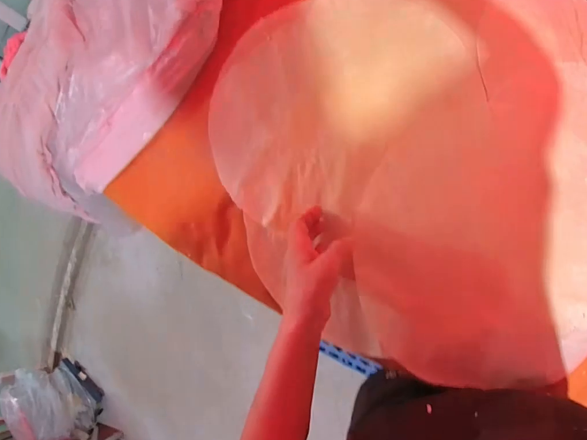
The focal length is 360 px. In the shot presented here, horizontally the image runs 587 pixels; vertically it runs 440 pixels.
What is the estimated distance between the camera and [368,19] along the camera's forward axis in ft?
1.45

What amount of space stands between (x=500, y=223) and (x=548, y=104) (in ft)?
0.60

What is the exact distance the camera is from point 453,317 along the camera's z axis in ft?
1.23

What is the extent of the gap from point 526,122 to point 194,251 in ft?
1.58

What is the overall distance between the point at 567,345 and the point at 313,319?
1.088ft

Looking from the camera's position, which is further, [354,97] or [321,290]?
[354,97]

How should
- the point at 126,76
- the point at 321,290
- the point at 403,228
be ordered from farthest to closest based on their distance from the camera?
the point at 126,76
the point at 403,228
the point at 321,290

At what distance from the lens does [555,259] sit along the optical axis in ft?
1.13

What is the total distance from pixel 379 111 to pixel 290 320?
0.915 ft

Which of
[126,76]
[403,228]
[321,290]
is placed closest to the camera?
[321,290]

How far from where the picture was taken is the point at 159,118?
491mm

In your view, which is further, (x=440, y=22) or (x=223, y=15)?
(x=223, y=15)

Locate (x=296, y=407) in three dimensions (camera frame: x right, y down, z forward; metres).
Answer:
(-0.005, 0.190, 0.325)

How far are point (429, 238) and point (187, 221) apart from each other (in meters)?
0.32

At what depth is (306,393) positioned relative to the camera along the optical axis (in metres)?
0.33

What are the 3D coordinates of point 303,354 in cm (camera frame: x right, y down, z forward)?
(0.6, 12.7, 31.9)

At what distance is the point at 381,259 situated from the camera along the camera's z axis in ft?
1.32

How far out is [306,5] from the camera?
1.537 ft

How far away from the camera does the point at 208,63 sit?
0.50m

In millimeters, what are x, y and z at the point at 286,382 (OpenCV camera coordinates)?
(-12, 156, 316)

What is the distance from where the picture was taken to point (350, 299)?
0.41 meters

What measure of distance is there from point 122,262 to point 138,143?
1098 millimetres

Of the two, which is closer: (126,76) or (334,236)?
(334,236)
